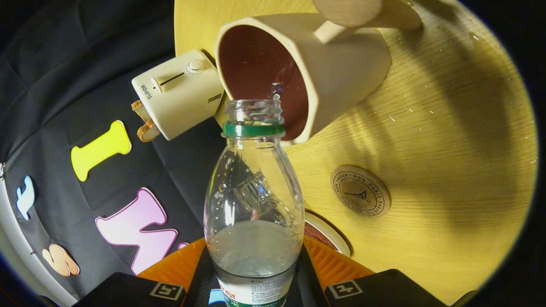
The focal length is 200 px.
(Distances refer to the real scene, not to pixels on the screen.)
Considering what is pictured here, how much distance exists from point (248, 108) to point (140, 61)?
944 millimetres

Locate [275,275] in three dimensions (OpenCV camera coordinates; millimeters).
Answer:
(3, 83, 95)

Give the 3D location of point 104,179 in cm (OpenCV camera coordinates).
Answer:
(-61.3, 10.4, 50.7)

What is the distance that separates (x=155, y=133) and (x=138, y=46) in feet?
2.226

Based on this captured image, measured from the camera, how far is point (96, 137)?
1.769 ft

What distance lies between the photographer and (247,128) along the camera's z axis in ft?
0.293

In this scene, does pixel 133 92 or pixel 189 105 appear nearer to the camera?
pixel 189 105

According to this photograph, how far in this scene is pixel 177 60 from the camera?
11.73 inches

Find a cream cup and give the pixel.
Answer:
[306, 71]

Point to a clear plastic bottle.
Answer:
[253, 200]

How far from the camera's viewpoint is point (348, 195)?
290 mm

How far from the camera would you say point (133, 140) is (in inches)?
22.75

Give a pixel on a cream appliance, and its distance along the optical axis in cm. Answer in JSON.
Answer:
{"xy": [178, 93], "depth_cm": 28.7}

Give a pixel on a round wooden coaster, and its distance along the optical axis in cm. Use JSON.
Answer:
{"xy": [361, 190], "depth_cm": 25.2}

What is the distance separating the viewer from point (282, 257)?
0.315ft

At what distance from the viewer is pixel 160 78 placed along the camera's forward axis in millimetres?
275

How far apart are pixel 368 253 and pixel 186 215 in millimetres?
541

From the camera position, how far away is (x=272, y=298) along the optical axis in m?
0.100

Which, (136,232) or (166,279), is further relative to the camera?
(136,232)

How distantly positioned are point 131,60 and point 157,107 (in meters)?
0.705

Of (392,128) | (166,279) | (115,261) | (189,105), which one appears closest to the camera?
(166,279)

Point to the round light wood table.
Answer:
[455, 135]
